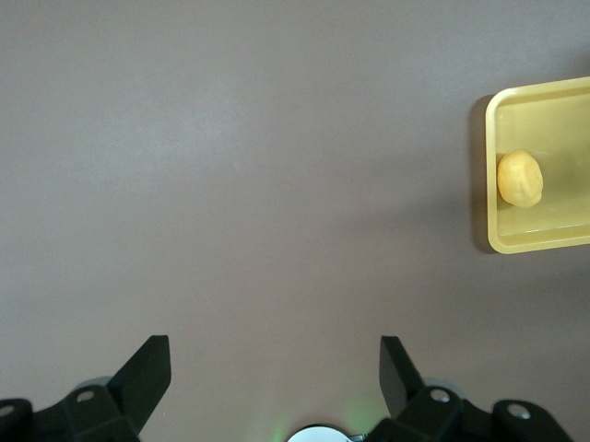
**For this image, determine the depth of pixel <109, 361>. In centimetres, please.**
67.2 cm

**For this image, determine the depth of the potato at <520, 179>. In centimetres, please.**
53.1 cm

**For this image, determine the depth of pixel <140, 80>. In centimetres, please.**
55.9 cm

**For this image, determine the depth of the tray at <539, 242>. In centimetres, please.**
58.6 cm

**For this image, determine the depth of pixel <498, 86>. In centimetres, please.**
54.8 cm

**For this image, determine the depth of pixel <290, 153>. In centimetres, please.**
57.8 cm

